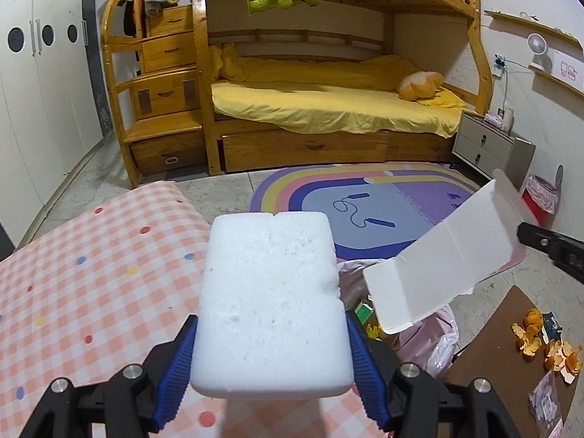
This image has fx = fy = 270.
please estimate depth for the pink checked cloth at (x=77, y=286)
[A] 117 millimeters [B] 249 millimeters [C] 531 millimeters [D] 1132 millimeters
B

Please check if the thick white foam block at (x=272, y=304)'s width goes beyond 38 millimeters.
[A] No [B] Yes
B

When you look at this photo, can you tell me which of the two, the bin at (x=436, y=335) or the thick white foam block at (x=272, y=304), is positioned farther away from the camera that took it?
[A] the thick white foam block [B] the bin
B

